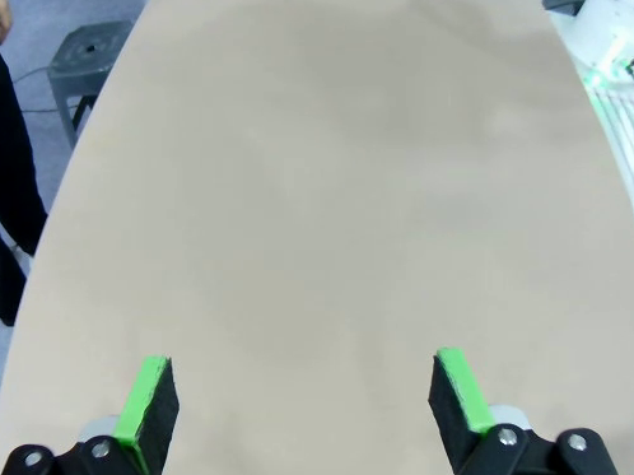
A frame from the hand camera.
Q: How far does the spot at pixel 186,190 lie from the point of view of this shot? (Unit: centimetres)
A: 41.0 centimetres.
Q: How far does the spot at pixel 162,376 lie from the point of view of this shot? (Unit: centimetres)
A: 12.0 centimetres.
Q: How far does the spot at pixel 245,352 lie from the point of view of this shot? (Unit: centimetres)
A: 33.8 centimetres.
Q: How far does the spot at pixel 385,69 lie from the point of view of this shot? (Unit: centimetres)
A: 50.0 centimetres.
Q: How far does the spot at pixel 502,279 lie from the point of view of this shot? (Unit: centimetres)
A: 37.5 centimetres.
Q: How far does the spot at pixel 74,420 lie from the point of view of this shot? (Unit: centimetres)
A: 30.3 centimetres.
